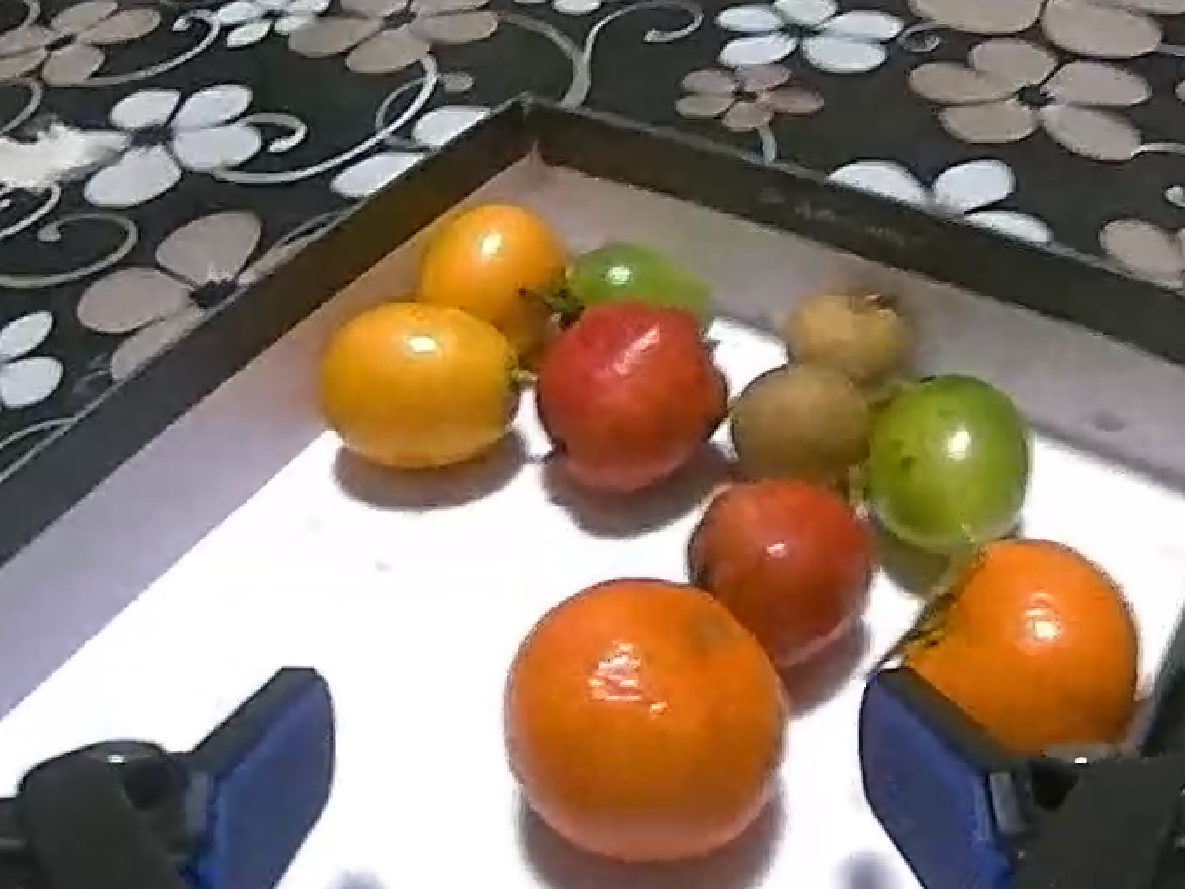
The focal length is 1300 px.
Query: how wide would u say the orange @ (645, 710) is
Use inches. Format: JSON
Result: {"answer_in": 1.5}
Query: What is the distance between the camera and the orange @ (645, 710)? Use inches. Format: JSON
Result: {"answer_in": 6.7}
